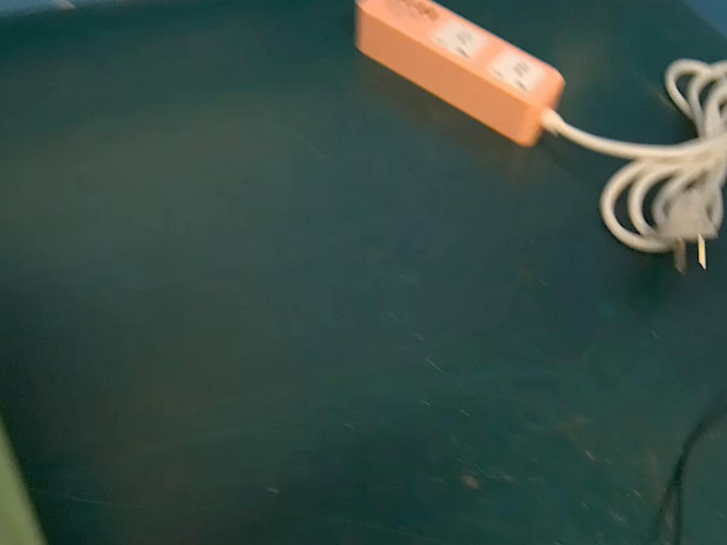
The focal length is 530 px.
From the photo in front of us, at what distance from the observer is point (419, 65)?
0.40 m

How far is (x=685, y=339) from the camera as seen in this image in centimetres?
28.8

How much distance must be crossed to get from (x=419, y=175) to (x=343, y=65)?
0.11m

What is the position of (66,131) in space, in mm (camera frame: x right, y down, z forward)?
(-170, -75, 366)

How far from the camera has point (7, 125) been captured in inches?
14.43

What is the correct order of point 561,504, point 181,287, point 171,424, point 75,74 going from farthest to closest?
point 75,74 → point 181,287 → point 171,424 → point 561,504

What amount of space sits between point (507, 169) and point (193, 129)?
0.662 ft

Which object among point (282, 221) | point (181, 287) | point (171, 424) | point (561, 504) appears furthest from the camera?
point (282, 221)

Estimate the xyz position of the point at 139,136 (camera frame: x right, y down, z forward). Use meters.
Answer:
(-0.131, -0.074, 0.366)

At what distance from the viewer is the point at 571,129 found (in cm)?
36.7

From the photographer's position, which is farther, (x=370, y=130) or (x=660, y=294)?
(x=370, y=130)

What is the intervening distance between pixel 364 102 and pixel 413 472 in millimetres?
248

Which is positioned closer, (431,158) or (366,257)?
(366,257)

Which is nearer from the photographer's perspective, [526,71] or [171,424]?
[171,424]

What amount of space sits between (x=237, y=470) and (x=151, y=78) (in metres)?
0.26

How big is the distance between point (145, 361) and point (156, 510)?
7.0 centimetres

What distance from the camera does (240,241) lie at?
1.055 feet

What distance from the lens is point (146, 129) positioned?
369 mm

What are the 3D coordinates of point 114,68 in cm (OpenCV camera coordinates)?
(-15.5, -12.0, 40.0)

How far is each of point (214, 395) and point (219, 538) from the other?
0.207 ft

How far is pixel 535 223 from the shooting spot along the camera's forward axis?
336 mm

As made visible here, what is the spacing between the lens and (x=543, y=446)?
0.828ft

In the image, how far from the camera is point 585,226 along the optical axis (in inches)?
13.25
